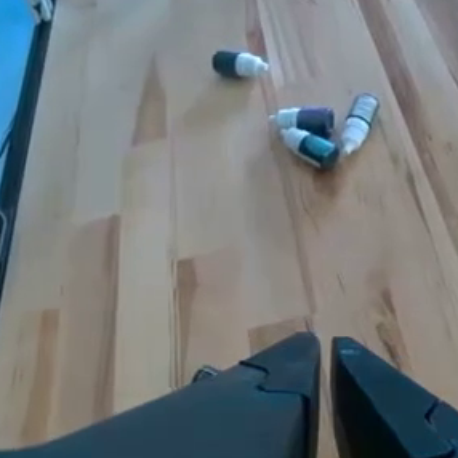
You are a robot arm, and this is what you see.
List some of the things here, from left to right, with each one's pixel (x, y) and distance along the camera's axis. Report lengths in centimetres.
1. small dropper bottle: [231, 64], 43.6 cm
2. small dropper bottle: [319, 152], 35.7 cm
3. small dropper bottle: [319, 120], 37.2 cm
4. small dropper bottle: [364, 109], 36.4 cm

